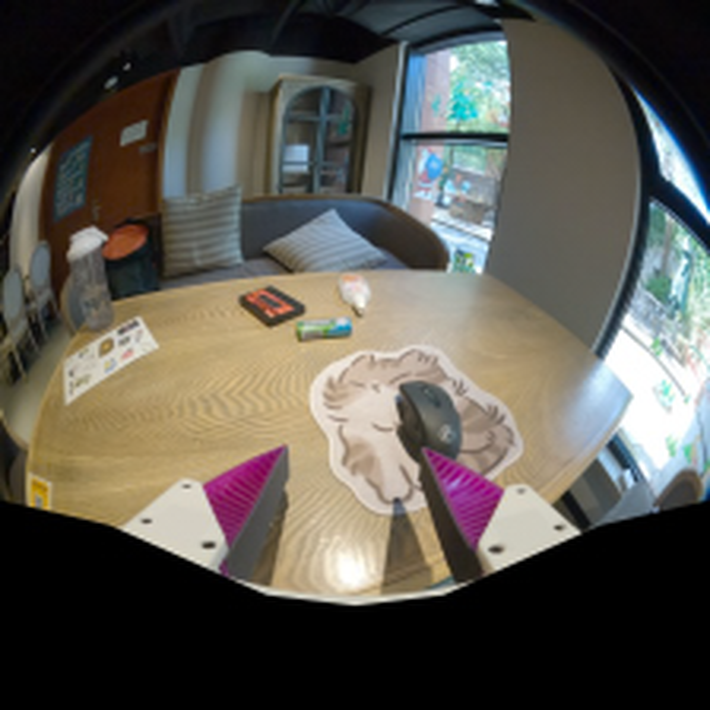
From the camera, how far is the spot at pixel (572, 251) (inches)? 30.2 in.
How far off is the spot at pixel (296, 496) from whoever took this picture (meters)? 0.235 m.
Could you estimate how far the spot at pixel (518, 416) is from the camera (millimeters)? 340 mm.
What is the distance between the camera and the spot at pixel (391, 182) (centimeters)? 190.6 cm.
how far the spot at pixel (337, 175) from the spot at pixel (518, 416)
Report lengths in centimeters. 265.5 cm.
